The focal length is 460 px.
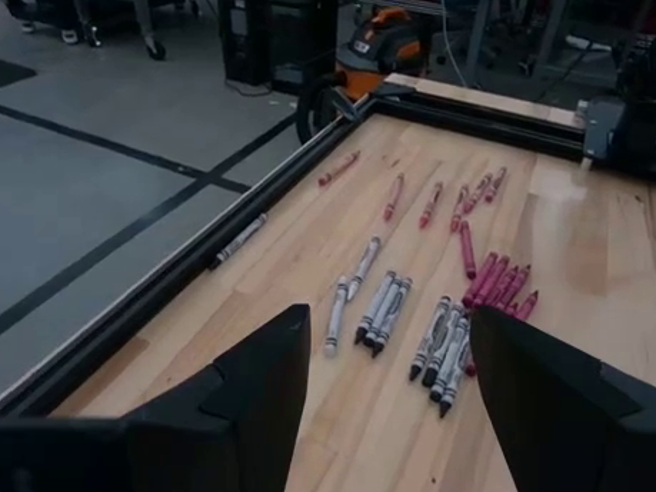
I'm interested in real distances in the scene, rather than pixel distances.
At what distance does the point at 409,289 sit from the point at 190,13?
15.169 ft

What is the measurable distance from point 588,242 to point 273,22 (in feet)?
8.86

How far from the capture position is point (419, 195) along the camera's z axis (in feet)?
1.74

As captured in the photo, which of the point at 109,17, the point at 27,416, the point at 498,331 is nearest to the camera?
the point at 498,331

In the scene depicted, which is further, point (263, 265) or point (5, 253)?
point (5, 253)

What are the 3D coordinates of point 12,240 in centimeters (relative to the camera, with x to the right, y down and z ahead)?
(-116.5, -1.8, 177.6)

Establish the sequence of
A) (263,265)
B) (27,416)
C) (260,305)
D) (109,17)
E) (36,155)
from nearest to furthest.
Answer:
(27,416)
(260,305)
(263,265)
(36,155)
(109,17)

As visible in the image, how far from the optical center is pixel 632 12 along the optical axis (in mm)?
3133

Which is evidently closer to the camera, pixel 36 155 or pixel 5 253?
pixel 5 253

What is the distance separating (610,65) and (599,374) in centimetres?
408.0

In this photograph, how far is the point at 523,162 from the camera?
601 mm

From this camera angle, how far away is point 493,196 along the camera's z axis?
53.3 cm

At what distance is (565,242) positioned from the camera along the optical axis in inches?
18.49

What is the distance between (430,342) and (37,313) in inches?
59.46

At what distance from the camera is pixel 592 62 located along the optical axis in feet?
10.98

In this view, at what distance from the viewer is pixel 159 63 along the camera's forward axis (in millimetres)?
3312

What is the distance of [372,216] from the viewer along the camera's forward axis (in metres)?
0.49

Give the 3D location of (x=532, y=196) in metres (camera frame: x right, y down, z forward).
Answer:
(0.243, -0.058, 0.535)

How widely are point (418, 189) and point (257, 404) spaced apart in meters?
0.50

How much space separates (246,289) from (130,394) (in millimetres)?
122

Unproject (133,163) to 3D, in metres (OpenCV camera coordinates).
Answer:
(-0.908, -0.385, 2.229)

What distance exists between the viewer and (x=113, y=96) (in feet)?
9.31

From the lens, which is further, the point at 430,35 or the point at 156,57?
the point at 156,57
